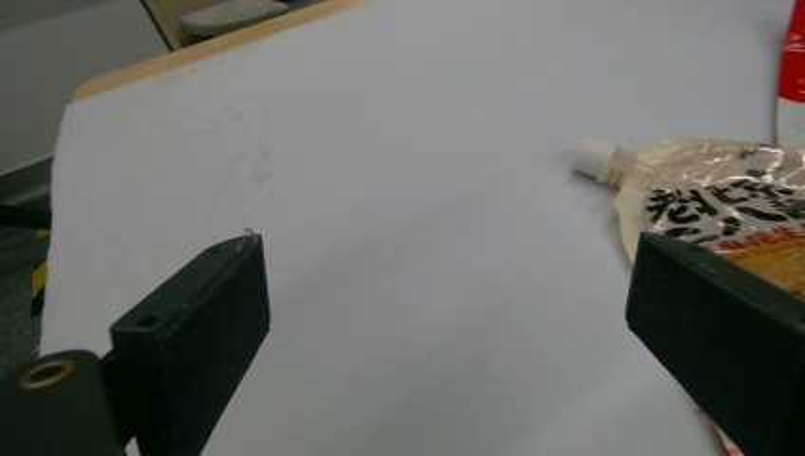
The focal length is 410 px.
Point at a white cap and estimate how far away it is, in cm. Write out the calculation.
Pixel: (604, 160)
Edges: (582, 151), (627, 174)
Size in the image = sqrt((627 - 582)^2 + (174 - 151)^2) = 51 px
Real size: about 2.5 cm
Distance = focal length * real size / size in the image = 410 * 2.5 / 51 = 20.1 cm
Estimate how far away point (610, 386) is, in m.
0.150
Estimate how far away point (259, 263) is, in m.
0.090
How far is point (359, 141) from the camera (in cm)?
25.7
